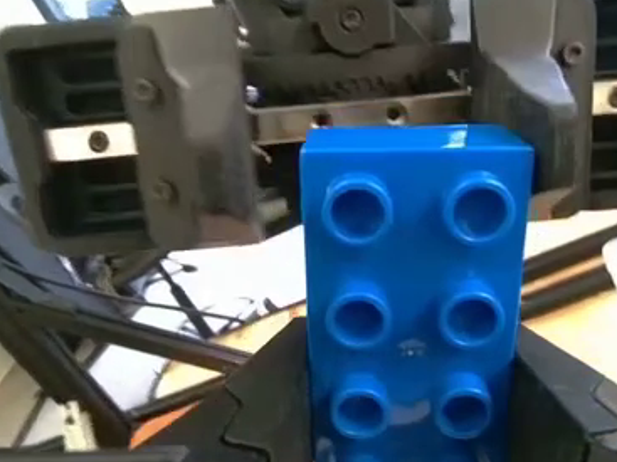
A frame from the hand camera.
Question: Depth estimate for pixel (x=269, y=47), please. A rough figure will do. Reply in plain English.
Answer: Looks like 15 centimeters.

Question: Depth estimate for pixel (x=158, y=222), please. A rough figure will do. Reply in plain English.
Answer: Looks like 14 centimeters.

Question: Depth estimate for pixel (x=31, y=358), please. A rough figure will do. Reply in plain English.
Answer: Looks like 54 centimeters.

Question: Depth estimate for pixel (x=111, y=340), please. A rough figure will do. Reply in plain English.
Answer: Looks like 54 centimeters.

